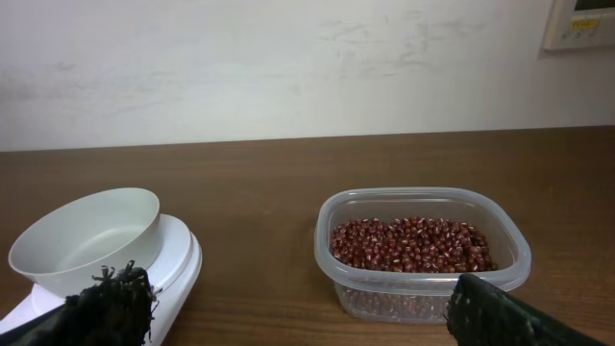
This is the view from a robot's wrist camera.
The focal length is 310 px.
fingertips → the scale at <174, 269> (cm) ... 23.7
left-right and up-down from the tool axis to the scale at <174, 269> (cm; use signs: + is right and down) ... (-12.3, 13.2)
